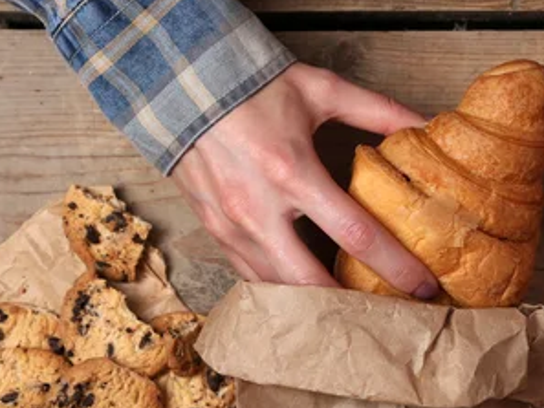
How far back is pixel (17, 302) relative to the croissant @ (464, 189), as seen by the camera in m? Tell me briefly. 0.115 m more distance.
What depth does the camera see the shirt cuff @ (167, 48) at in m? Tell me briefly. I'd say 0.749 m.
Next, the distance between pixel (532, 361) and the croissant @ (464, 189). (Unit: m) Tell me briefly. Just about 0.093 m.
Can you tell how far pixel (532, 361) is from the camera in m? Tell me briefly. That's 0.743 m.
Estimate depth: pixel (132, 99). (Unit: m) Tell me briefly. The camera is 0.754 m from pixel (132, 99).
